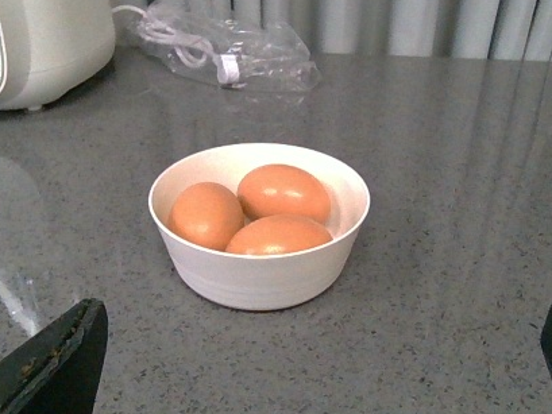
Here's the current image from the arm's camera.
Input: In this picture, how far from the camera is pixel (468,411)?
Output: 231 millimetres.
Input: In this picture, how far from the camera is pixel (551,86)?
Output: 595 millimetres.
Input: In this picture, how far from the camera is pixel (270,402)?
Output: 234 millimetres.
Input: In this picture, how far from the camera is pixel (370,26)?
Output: 705 millimetres.
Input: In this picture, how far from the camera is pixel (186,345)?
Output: 260 millimetres.
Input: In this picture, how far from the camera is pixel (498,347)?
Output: 263 millimetres.
